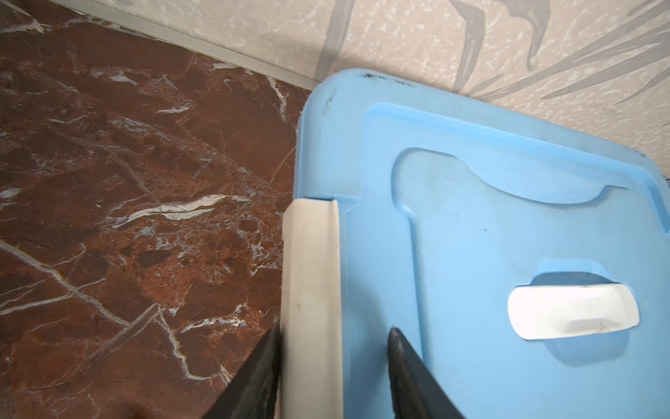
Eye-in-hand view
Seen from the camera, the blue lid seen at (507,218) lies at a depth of 140 mm.
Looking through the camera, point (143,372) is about 201 mm away.
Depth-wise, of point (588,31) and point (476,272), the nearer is point (476,272).
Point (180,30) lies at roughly 313 mm from the camera.
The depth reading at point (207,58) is 296 mm.
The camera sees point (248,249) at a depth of 254 mm.
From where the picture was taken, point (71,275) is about 203 mm away.
